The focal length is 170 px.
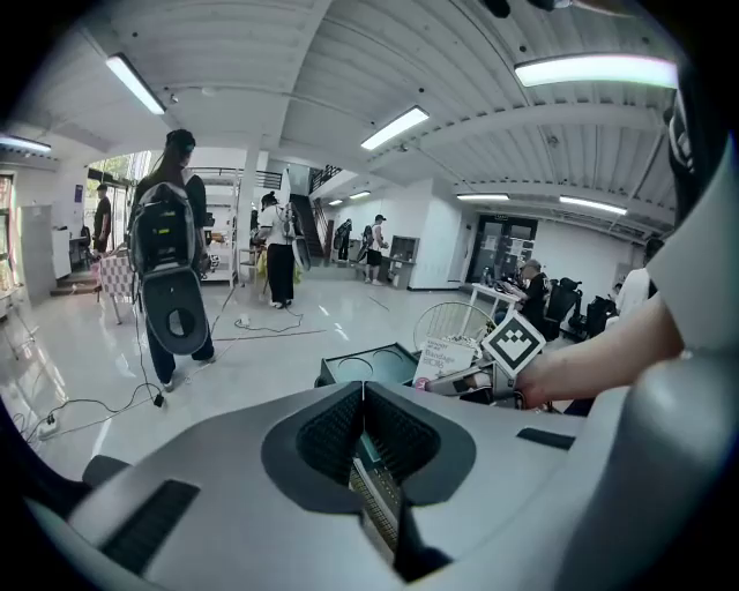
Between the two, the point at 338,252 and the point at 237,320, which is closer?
the point at 237,320

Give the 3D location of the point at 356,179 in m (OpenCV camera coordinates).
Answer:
(-0.228, -3.007, 4.029)

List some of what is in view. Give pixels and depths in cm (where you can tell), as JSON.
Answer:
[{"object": "green box", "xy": [366, 367], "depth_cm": 41.0}, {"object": "bandage box", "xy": [448, 358]}]

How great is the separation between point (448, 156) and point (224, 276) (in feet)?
14.77

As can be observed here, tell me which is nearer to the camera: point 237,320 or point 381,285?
point 237,320

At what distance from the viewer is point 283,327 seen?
5.922 feet

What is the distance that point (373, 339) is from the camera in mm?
1886

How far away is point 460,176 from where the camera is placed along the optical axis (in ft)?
10.00

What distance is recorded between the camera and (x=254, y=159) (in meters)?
2.36

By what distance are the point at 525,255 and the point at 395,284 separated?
3776 mm

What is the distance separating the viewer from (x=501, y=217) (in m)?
4.06

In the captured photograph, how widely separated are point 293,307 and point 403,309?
1730 millimetres

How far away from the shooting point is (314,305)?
8.166 feet

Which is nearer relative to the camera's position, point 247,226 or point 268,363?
point 268,363

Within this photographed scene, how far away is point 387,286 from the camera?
417.8 centimetres

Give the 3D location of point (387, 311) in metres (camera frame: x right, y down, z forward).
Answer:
(0.351, 0.254, 2.707)

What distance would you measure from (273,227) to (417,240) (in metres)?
3.05

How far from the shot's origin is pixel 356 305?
2733 millimetres
